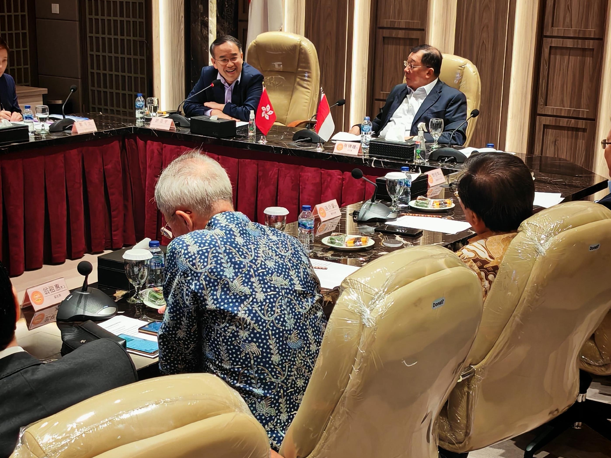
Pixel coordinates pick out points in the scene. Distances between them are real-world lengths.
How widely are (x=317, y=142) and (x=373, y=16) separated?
2.36 meters

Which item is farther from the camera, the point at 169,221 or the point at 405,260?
the point at 169,221

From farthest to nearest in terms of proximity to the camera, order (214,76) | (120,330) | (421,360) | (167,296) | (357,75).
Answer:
(357,75) → (214,76) → (120,330) → (167,296) → (421,360)

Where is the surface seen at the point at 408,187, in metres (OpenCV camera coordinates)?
(0.39, -0.16, 3.19)

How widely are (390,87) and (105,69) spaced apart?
9.10ft

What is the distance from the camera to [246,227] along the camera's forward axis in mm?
1816

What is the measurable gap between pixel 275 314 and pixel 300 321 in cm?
6

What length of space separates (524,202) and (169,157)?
2728mm

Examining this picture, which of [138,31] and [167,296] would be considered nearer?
[167,296]

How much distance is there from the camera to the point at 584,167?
4738 mm

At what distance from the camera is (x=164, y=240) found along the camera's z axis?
4020mm

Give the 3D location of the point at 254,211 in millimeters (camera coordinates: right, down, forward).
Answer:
(-270, -94, 4314)

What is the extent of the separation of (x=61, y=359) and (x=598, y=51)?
4931 mm

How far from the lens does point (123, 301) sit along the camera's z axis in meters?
2.29

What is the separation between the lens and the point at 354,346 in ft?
4.59

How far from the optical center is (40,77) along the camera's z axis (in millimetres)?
7847

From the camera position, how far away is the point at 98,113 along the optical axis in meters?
7.69

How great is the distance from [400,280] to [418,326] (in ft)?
0.29

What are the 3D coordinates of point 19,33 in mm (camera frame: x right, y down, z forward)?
(-2675, -1828, 7707)

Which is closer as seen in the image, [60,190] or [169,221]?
[169,221]

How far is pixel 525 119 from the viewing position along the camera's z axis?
571 cm

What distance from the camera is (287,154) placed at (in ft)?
13.4

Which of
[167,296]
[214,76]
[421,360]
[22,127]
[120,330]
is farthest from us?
[214,76]
